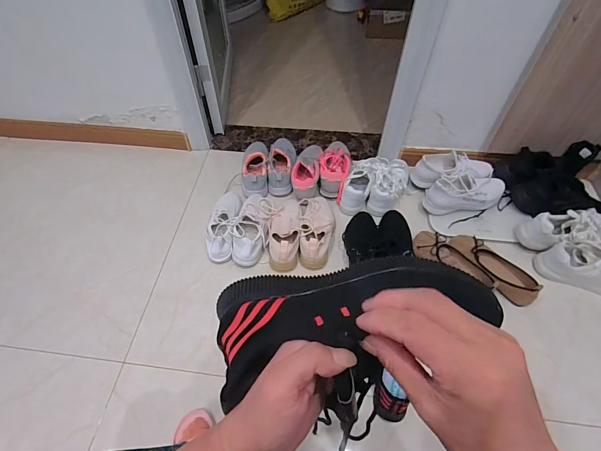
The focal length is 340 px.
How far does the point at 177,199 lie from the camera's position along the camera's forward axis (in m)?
1.127

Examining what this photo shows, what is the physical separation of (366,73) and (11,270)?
5.197ft

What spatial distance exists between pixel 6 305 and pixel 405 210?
1178 millimetres

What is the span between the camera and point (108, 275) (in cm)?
96.2

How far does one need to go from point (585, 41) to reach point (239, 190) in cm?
96.4

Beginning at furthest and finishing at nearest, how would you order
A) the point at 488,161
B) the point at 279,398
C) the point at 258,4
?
the point at 258,4 → the point at 488,161 → the point at 279,398

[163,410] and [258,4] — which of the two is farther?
[258,4]

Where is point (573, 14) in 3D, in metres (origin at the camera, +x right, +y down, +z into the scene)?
(0.599, -0.466, 0.777)

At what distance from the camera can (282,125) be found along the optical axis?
4.418 feet

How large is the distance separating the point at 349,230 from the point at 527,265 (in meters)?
0.486

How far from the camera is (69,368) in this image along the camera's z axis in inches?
31.32

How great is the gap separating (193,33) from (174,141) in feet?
1.700

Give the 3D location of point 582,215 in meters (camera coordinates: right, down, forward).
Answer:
(0.736, -0.025, 0.922)

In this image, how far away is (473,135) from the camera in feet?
3.585

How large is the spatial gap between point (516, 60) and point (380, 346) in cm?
101.2

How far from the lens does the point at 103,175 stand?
1.159 m

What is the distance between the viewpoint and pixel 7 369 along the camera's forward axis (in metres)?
0.795

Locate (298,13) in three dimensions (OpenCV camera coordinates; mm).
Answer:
(-14, -1212, 1957)

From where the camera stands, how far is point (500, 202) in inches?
42.52

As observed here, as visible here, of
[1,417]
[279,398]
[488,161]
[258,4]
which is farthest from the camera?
[258,4]

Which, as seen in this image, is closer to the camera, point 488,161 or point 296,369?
point 296,369

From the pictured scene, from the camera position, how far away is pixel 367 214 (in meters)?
1.039

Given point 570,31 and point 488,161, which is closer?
point 570,31
